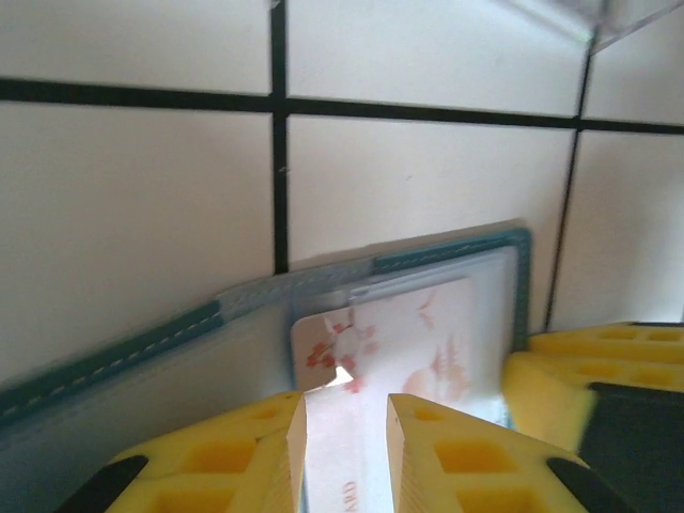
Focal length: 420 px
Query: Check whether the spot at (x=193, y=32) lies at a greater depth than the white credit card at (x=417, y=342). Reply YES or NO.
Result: NO
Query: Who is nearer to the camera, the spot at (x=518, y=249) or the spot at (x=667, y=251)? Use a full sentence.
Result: Comparing how far the spot at (x=518, y=249) and the spot at (x=667, y=251) are from the camera, the nearer is the spot at (x=518, y=249).
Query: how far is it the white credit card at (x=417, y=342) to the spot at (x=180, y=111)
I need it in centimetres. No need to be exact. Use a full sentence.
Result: The estimated distance from the spot at (x=180, y=111) to the white credit card at (x=417, y=342) is 9 centimetres.
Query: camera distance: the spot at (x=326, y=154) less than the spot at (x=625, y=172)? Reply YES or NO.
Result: YES
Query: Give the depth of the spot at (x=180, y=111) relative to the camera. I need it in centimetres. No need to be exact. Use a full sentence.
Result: The distance from the camera to the spot at (x=180, y=111) is 8 centimetres.
